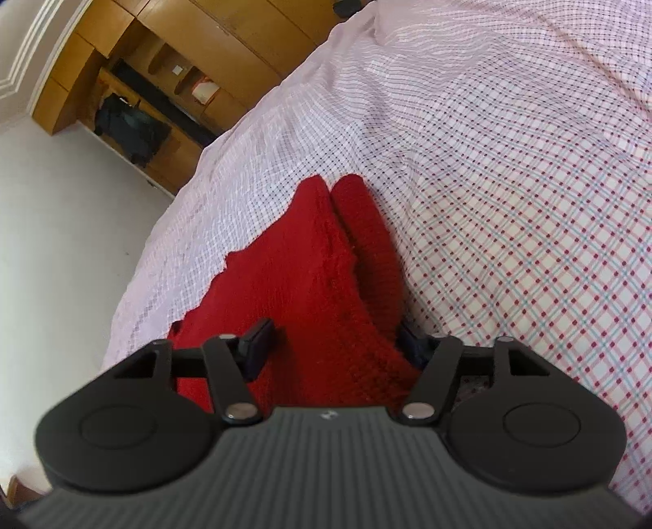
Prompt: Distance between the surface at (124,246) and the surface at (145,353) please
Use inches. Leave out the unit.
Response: 101.9

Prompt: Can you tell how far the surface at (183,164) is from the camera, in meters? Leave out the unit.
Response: 2.702

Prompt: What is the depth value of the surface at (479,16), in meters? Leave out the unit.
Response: 0.239

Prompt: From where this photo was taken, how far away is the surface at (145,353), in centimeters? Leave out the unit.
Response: 7.4

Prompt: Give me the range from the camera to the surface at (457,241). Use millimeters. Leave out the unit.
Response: 141

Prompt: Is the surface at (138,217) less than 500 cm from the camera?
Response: yes

